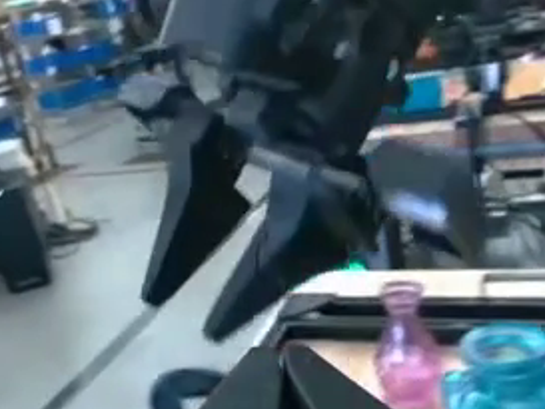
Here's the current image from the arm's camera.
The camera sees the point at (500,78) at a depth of 1509 mm.
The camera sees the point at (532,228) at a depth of 2376 mm.
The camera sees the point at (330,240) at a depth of 266 mm.
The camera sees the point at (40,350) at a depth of 2738 mm.
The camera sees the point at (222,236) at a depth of 306 mm.
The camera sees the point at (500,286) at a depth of 748 mm.
